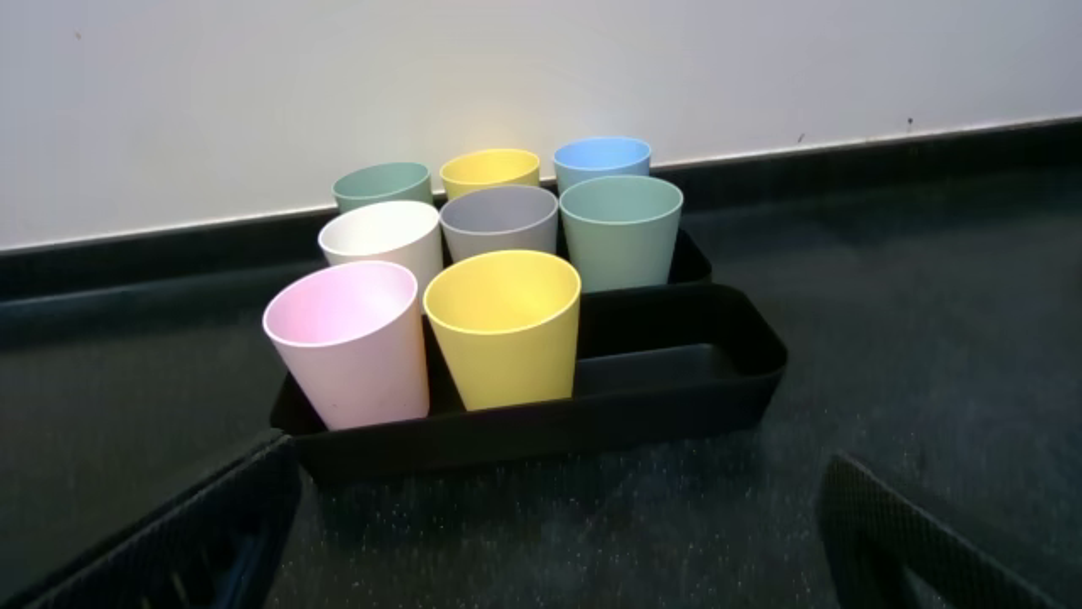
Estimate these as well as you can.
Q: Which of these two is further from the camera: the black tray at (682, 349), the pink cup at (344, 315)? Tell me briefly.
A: The black tray, by depth.
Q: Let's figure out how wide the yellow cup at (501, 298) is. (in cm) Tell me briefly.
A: 6.5 centimeters or so.
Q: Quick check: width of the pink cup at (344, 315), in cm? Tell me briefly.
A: 6.4 centimeters wide.
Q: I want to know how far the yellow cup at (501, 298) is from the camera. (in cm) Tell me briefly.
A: Roughly 30.0 centimeters from the viewpoint.
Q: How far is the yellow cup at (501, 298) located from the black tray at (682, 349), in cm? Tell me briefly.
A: Straight line: 12.4 centimeters.
